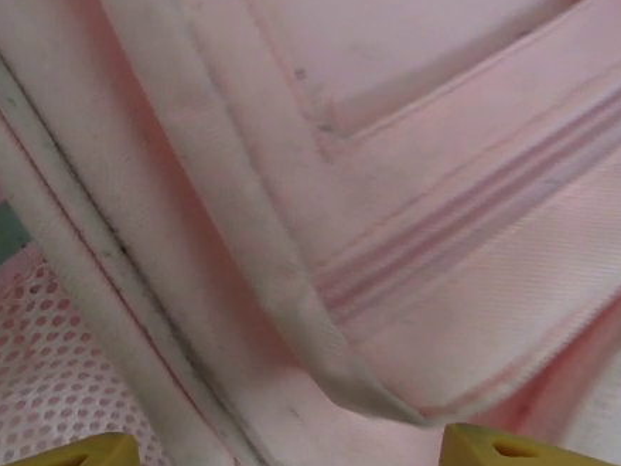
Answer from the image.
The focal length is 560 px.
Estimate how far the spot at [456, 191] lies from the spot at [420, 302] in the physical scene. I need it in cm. Best guess: 2.3 centimetres.
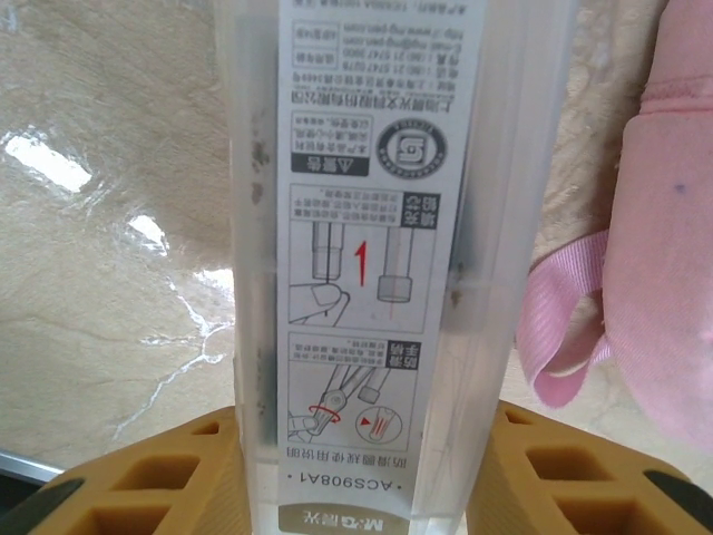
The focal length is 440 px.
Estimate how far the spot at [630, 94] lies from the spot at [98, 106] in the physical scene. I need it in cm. Best guess: 15.2 centimetres.
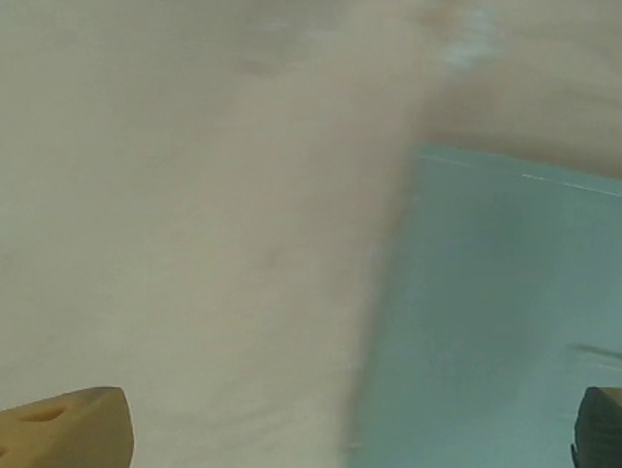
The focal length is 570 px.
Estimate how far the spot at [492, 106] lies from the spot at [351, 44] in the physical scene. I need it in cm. Best guess: 4.4 centimetres.
